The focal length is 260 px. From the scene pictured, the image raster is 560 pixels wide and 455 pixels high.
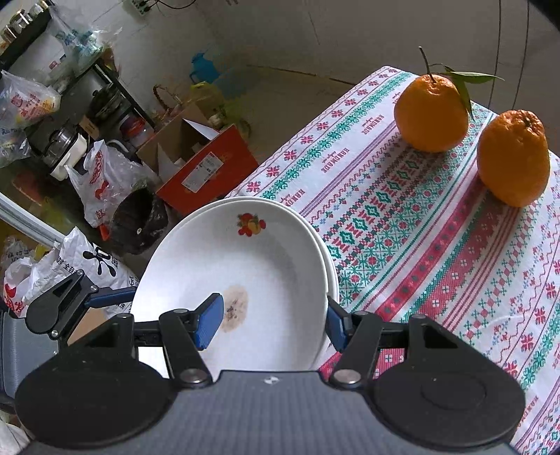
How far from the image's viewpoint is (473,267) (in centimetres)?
16.9

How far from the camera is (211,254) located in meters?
0.206

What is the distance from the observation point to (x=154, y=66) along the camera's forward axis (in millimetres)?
1165

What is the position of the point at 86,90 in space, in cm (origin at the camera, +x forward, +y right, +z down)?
(99.5, -102.4, -83.8)

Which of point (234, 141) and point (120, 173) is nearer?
point (234, 141)

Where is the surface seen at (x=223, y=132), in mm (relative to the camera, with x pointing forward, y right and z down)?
(693, -135, -309)

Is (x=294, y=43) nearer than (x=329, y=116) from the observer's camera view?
No

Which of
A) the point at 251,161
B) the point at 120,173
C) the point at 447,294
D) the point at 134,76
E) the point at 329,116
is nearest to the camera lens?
the point at 447,294

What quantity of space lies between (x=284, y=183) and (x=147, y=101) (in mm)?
1477

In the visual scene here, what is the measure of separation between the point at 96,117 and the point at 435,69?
60.68 inches

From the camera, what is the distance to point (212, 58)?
1338 millimetres

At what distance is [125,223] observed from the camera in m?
0.902

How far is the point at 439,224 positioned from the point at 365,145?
0.386ft

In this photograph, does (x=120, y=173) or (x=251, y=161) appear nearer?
(x=251, y=161)

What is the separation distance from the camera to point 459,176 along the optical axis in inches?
8.01

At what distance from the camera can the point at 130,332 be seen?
7.3 centimetres

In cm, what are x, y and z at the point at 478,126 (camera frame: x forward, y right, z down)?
(21.4, 24.8, -13.6)

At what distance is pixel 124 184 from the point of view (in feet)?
3.204

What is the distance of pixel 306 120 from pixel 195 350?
1.225 meters

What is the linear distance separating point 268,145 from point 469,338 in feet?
3.667

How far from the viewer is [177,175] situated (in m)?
0.700

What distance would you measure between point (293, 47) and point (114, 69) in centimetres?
85.3

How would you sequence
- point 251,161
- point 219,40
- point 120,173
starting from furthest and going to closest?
point 219,40 → point 120,173 → point 251,161
